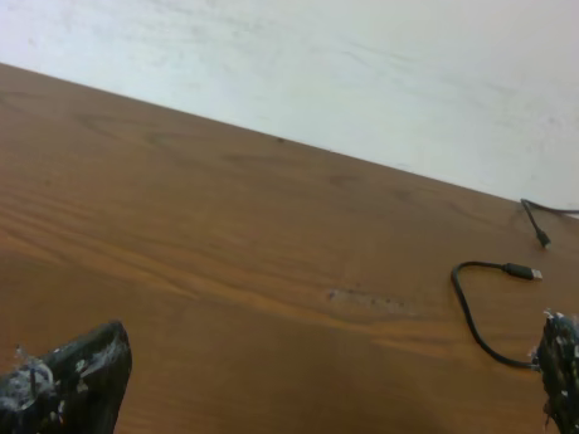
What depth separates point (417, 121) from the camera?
22.57 inches

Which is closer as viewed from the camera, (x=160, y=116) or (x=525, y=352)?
(x=525, y=352)

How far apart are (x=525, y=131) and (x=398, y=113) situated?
7.20 inches

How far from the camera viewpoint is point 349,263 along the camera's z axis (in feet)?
1.31

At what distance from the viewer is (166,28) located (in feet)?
1.88

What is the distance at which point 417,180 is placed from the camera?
1.956 ft

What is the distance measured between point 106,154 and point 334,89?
0.30m

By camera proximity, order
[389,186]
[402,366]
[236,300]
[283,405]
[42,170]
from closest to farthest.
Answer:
[283,405] < [402,366] < [236,300] < [42,170] < [389,186]

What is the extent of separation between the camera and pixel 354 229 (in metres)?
0.45

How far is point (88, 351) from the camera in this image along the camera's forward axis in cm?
8.5

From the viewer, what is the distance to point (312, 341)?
31.2 centimetres

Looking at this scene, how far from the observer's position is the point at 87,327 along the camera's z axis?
28.9 centimetres

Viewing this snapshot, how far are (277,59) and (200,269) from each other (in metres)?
0.34

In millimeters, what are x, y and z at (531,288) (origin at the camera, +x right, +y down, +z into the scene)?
(265, 78, 422)

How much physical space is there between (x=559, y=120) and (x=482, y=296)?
1.033ft

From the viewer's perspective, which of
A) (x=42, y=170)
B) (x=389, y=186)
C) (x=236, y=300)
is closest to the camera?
(x=236, y=300)

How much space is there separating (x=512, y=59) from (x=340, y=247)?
1.150 feet

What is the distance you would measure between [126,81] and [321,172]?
12.71 inches

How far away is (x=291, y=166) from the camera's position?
54.9cm

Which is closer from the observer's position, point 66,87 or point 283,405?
point 283,405

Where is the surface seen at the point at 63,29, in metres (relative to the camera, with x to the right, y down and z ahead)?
(-0.315, -0.264, 0.599)

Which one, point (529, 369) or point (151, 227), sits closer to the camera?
point (529, 369)

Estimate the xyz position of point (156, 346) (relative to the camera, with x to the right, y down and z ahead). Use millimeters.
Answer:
(-89, 88, 287)
